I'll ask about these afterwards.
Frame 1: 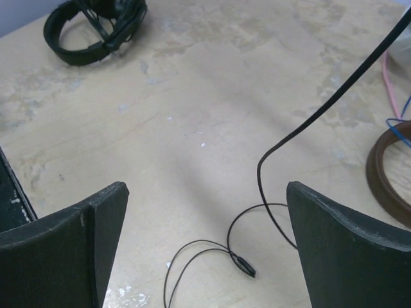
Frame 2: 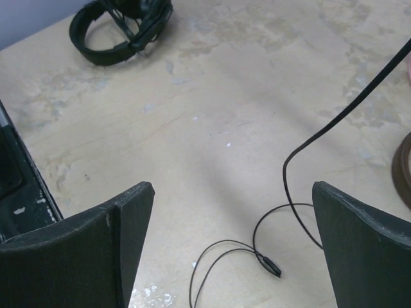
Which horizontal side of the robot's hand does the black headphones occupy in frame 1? left
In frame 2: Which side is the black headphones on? left
